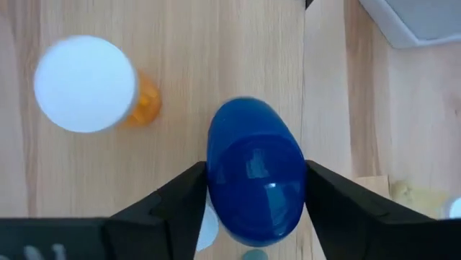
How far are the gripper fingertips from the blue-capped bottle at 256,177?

22mm

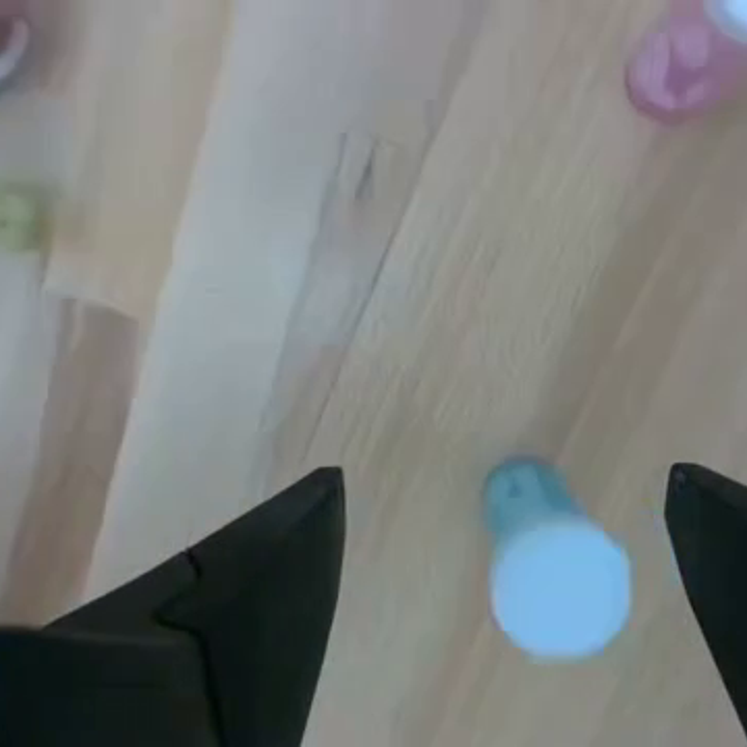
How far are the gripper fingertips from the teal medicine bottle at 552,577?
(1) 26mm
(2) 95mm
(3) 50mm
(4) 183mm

1

